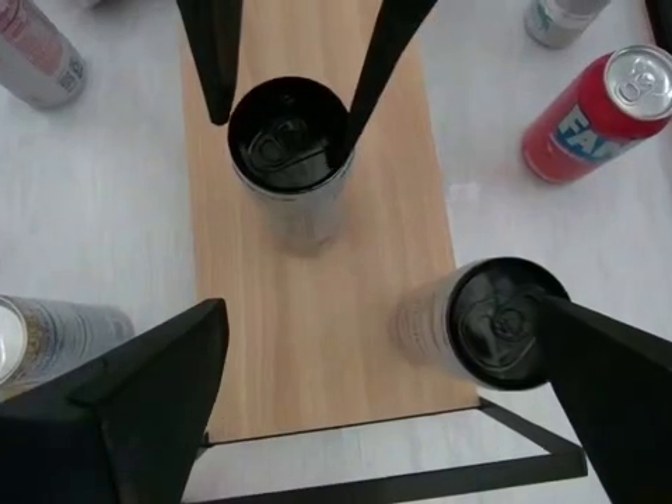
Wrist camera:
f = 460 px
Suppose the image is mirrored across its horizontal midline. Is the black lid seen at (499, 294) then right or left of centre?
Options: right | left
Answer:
right
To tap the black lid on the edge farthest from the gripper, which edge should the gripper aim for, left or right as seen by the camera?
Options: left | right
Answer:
right
